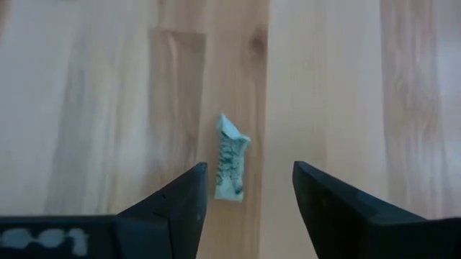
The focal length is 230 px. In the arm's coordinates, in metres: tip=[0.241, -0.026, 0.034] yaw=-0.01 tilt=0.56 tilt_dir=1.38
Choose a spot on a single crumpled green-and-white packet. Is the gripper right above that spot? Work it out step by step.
Single crumpled green-and-white packet: pixel (230, 169)
Where the gripper would land: (244, 174)
Error right in the image ≈ -0.008 m
Error up in the image ≈ 0.003 m
Image right, in the arm's axes = (cos(yaw), sin(yaw)) = (cos(-0.01), sin(-0.01)) = (1.000, -0.010)
Image up, in the arm's axes = (-sin(yaw), cos(yaw)) = (0.010, 1.000)
Move = error right × image right + error up × image up = -0.008 × (1.000, -0.010) + 0.003 × (0.010, 1.000) = (-0.008, 0.003) m
Target = tip + move = (0.241, -0.026) + (-0.008, 0.003) = (0.233, -0.023) m
Distance to move = √((-0.008)² + 0.003²) = 0.009 m
Lined up (within 0.02 m)? 0.009 < 0.02, so yes
